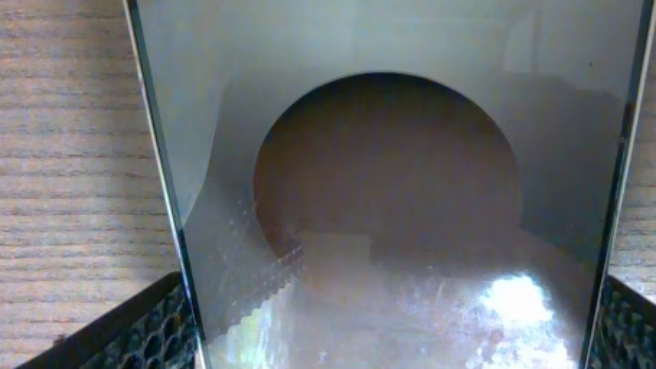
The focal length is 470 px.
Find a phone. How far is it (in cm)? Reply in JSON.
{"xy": [392, 23], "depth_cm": 7.4}
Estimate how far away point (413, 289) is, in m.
0.092
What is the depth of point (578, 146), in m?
0.082
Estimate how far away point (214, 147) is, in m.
0.082
